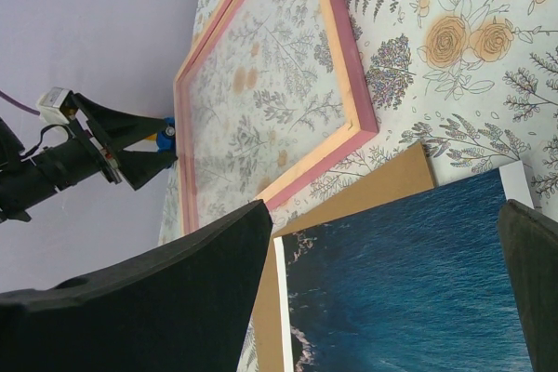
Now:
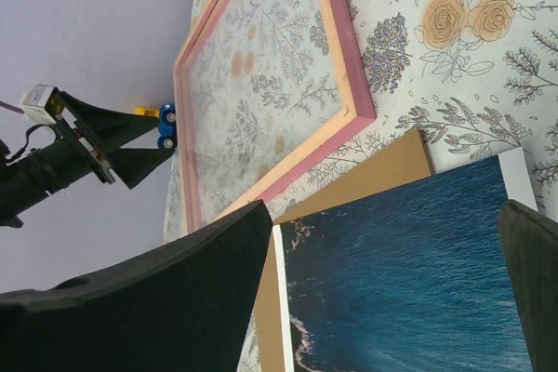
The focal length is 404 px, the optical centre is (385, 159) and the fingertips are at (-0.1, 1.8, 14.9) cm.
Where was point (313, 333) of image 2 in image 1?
[315, 344]
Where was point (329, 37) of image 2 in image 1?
[334, 55]
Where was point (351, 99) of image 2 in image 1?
[354, 113]
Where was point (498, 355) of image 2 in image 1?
[500, 360]
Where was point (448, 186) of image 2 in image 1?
[451, 198]
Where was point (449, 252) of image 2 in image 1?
[452, 261]
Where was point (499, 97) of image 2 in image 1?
[500, 113]
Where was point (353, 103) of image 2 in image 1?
[357, 118]
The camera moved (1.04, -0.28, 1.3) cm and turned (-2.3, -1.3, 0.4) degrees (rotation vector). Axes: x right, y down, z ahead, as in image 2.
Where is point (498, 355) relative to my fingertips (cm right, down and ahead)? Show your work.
Match in image 1: (500, 360)
Lens distortion: small, but the parallax is too slight for a reliable depth
Depth ≈ 23.0 cm
Right of the camera ≈ 6.6 cm
Down from the camera ≈ 11.3 cm
From the fingertips = (right, down, depth) - fingertips = (6.6, 11.3, 23.0) - (-0.1, 1.8, 14.9) = (6.7, 9.5, 8.1) cm
Is that point where the fingertips would close? no
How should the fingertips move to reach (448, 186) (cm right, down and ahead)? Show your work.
Match in image 1: (451, 198)
Lens distortion: small
Corrected for the turn = (451, 198) rotated by (2.3, 1.3, -0.4) degrees = (460, 181)
Shift in x = 460 - 448 = 12 px
Pixels from centre = 460 - 385 = 75 px
Depth = (focal length × move right - pixels from centre × move ahead) / shift = (404 × 1.04 - 75 × 1.3) / 12 = (420.16 - 97.5) / 12 = 322.66 / 12 = 26.9 cm
Right of the camera = (x - centre x) × depth / focal length = (448 - 385) × 26.9 / 404 = 4.2 cm
Down from the camera = (y - centre y) × depth / focal length = (186 - 159) × 26.9 / 404 = 1.8 cm
From the fingertips = (right, down, depth) - fingertips = (4.2, 1.8, 26.9) - (-0.1, 1.8, 14.9) = (4.3, 0.0, 12.0) cm
Is that point where the fingertips would close? no
